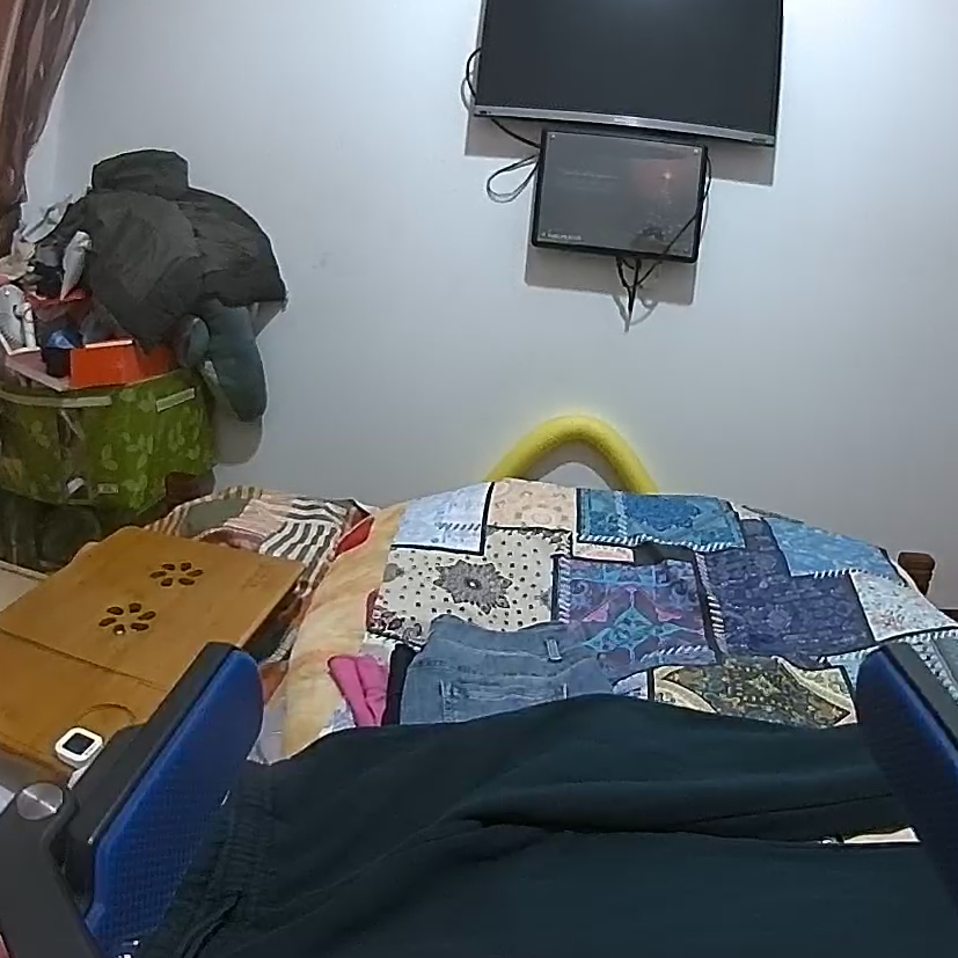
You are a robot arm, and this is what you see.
Input: Is there a pink cloth in view? Reply YES or NO.
Output: YES
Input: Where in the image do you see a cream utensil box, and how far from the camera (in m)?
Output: I can't spot any cream utensil box.
Input: Give the pixel coordinates of a bamboo lap desk.
Output: (x=114, y=640)
Input: At which pixel can you see the green bag, and how far away, in m?
Output: (x=93, y=438), 1.39 meters
Input: Where in the image can you see a TV?
Output: (x=633, y=50)
